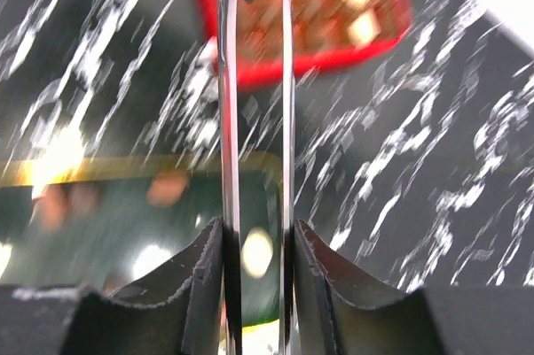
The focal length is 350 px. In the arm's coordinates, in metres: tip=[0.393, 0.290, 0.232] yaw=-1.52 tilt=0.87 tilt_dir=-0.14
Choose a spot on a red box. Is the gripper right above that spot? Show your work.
Red box: at (265, 71)
Where the gripper would land: (214, 195)
Offset right in the image ~ 0.045 m
Offset up in the image ~ 0.119 m
Image right, in the arm's axes = (cos(yaw), sin(yaw)) = (cos(-1.52), sin(-1.52)) = (0.051, -0.999)
Image up, in the arm's axes = (-sin(yaw), cos(yaw)) = (0.999, 0.051)
Move = offset right * image right + offset up * image up = 0.045 * (0.051, -0.999) + 0.119 * (0.999, 0.051) = (0.121, -0.039) m
New position = tip + move = (0.393, 0.290) + (0.121, -0.039) = (0.514, 0.251) m
Length of the move = sqrt(0.121**2 + (-0.039)**2) = 0.127 m
Lined up (within 0.02 m)? 0.127 >= 0.02, so no
